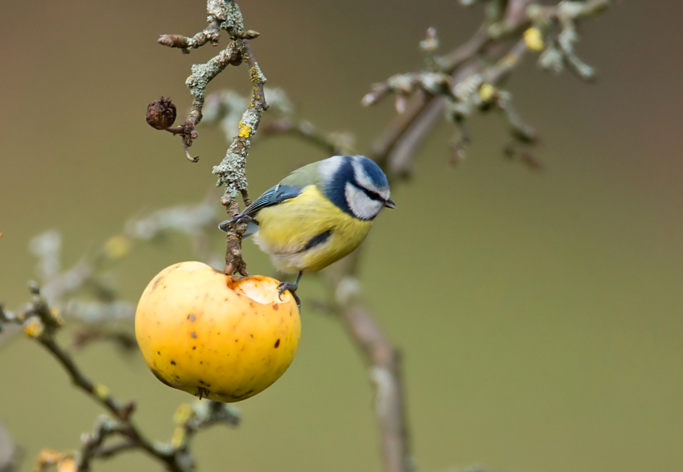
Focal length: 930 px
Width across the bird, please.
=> 2.0 inches
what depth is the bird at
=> 18.8 inches
